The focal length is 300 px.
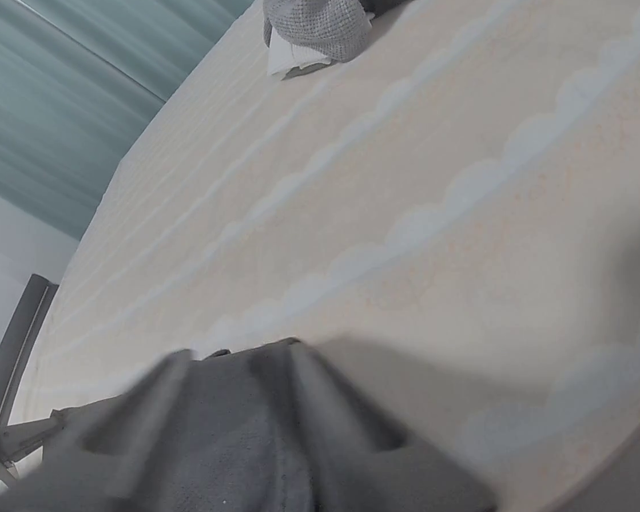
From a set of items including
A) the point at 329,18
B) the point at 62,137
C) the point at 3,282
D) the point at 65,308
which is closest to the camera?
the point at 329,18

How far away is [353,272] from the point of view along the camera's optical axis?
131 millimetres

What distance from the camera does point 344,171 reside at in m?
0.160

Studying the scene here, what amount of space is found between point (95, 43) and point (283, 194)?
1.564 m

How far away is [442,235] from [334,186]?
0.221ft

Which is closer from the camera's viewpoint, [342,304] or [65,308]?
[342,304]

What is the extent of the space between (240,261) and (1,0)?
1876 mm

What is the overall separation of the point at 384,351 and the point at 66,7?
1.718 meters

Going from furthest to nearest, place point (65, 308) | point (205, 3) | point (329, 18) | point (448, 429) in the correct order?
point (205, 3) > point (65, 308) > point (329, 18) > point (448, 429)

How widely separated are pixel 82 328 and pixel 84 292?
134 mm

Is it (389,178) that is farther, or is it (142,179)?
(142,179)

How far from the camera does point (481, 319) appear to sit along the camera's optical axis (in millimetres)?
94

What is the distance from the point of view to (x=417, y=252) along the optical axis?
11.7 cm

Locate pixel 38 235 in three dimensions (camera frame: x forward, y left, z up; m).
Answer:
(1.676, 2.213, 0.059)

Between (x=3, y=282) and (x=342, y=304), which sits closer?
(x=342, y=304)

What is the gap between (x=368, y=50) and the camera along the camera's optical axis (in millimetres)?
190

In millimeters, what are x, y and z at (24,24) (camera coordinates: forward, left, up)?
(667, 1379, 1096)

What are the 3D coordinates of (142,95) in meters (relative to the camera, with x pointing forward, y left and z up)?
(1.191, 0.891, 0.819)

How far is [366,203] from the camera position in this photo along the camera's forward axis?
14.2cm

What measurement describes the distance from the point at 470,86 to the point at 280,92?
190mm

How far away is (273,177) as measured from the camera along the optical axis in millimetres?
203

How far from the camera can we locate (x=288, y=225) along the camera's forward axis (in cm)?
17.1

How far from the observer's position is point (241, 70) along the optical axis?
406mm
